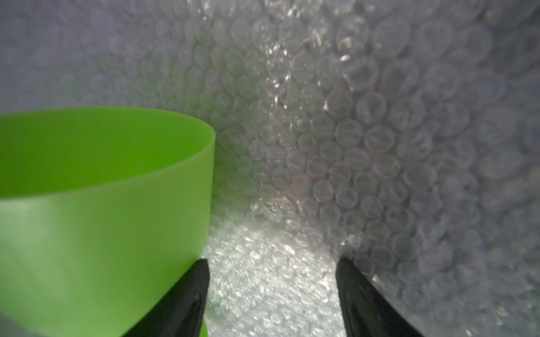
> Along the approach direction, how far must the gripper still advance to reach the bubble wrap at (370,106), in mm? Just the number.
11
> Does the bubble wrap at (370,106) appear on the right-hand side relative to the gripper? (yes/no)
yes
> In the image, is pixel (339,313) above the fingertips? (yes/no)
no
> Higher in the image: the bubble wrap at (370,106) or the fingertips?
the bubble wrap at (370,106)
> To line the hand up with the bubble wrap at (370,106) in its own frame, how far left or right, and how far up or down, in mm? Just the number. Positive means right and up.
37, 74
